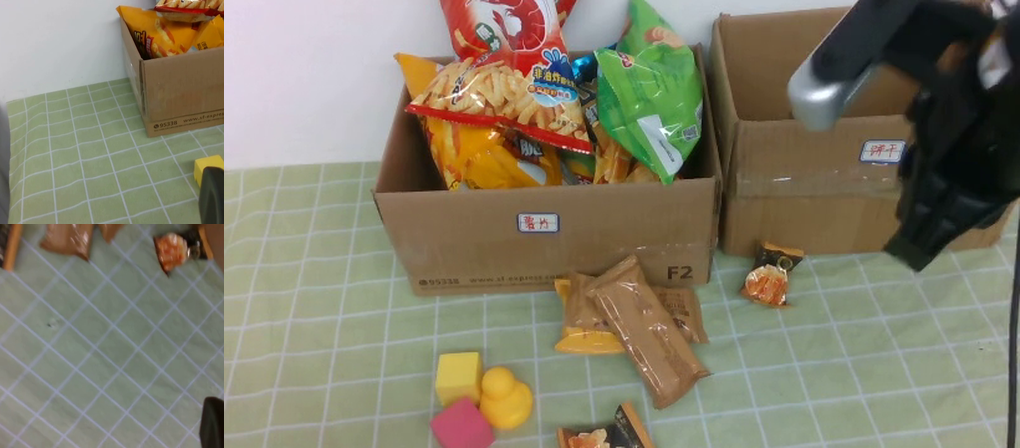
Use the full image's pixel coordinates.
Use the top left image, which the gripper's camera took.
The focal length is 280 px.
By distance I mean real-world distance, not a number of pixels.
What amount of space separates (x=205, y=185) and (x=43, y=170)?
415mm

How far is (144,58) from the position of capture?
543 millimetres

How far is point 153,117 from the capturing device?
1.579 ft

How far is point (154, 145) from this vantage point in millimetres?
501

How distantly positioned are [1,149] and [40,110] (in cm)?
19.8

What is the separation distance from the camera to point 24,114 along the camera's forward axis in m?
0.651

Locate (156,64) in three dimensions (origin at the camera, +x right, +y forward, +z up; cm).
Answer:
(6.4, 40.9, 6.8)

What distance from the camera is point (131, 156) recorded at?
48.7 centimetres

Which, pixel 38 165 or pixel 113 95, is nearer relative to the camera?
pixel 38 165

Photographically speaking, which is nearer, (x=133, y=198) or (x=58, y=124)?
(x=133, y=198)

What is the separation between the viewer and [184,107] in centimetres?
47.6

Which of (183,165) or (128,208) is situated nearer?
(128,208)

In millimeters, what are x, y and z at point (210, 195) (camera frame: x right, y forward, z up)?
(34, 97, -29)

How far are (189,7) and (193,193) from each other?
0.910 feet

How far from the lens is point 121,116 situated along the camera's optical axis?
58.5 centimetres

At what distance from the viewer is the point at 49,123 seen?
597 mm

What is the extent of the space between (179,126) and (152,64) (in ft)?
0.498
